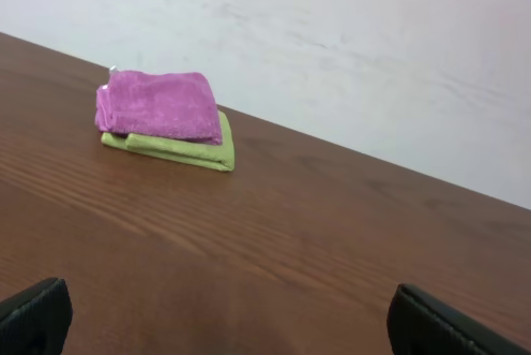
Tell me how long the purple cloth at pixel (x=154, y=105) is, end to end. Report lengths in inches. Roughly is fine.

6 in.

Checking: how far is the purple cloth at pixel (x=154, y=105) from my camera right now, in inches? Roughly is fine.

18 in.

